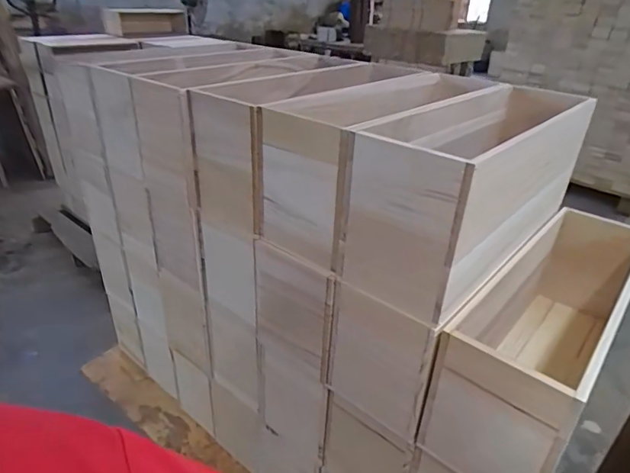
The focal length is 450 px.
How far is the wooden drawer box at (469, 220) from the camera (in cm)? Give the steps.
Endpoints: (352, 157), (577, 157)
Actual size ~ 27.2 cm
Apparent size = 577 - 352 = 225 px
Depth = focal length * actual size / apparent size = 450 * 27.2 / 225 = 54.4 cm
